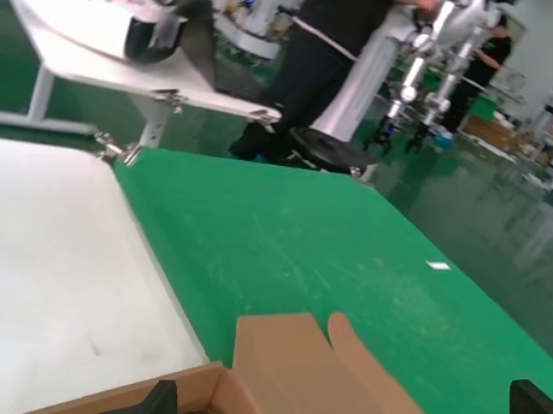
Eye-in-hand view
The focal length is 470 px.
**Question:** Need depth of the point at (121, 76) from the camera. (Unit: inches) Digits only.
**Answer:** 41.3

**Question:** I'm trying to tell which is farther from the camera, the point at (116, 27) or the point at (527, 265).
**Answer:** point at (527, 265)

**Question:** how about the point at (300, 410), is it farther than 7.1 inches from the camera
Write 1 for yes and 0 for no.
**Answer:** 1

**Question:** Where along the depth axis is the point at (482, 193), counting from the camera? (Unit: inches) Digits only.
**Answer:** 156.8

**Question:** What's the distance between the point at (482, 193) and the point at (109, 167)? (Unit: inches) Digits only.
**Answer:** 151.8

